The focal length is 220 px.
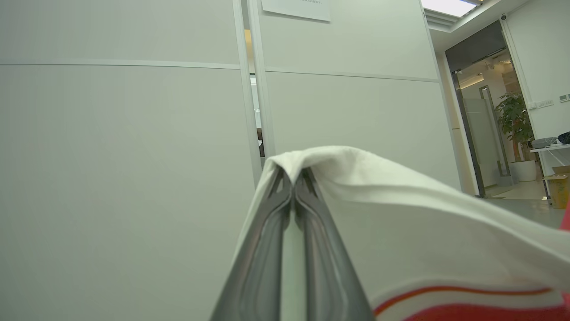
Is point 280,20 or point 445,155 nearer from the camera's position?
point 280,20

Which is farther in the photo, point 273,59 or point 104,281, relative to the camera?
point 273,59

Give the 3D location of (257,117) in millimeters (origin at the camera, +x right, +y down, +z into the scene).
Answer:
(-94, -125, 746)

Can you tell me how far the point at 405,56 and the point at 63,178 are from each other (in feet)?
4.468

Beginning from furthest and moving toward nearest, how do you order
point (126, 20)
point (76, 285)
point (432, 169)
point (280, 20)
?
point (432, 169), point (280, 20), point (126, 20), point (76, 285)

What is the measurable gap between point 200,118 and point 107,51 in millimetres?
332

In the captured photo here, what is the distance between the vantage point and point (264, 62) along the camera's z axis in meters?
0.772

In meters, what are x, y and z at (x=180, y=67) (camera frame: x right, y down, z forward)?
(-0.338, -0.279, 0.689)

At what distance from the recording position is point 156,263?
58.7 centimetres

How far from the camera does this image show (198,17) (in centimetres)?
73.3

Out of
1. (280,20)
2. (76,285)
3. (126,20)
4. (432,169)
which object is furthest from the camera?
(432,169)

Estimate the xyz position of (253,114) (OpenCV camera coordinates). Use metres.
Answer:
(-0.108, -0.134, 0.742)

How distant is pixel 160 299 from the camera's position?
1.890 ft

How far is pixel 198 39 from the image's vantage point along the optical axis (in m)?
0.722

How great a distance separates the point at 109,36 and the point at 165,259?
687 millimetres

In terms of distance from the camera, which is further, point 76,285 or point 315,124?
point 315,124

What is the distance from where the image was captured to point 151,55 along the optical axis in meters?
0.663

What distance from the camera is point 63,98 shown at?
570 mm

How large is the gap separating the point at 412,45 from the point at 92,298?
1544mm

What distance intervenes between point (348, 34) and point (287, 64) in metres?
0.344

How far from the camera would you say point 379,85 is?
939 mm

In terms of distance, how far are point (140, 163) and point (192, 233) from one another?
0.253m

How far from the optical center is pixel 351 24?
93.8 centimetres
